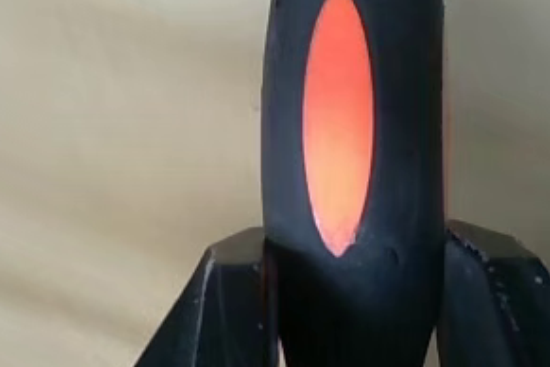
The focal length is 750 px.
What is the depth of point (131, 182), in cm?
16.2
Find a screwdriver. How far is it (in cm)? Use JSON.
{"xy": [350, 201], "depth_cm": 9.1}
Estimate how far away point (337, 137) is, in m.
0.092
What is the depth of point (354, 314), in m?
0.090
